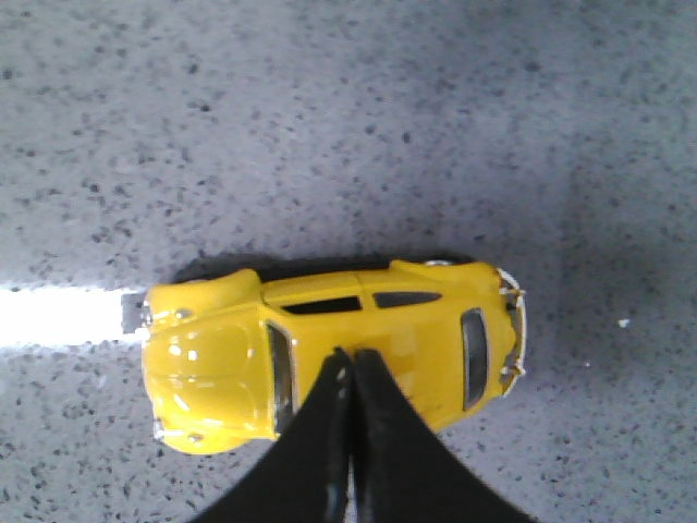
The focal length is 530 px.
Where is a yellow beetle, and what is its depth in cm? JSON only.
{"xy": [235, 348], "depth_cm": 13.4}
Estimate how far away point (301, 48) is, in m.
0.155
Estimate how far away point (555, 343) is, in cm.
17.9
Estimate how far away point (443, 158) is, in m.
0.165
